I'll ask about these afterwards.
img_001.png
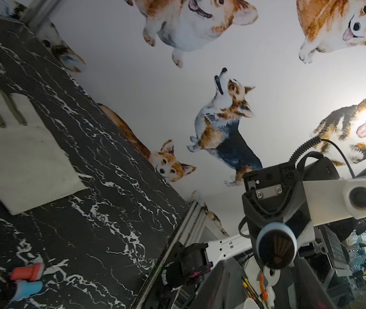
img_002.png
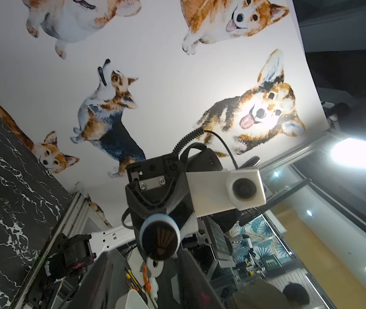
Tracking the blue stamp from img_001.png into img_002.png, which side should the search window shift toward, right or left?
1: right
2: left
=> 2: left
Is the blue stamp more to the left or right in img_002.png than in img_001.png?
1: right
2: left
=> 2: left
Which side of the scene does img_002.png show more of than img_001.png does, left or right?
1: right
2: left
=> 1: right
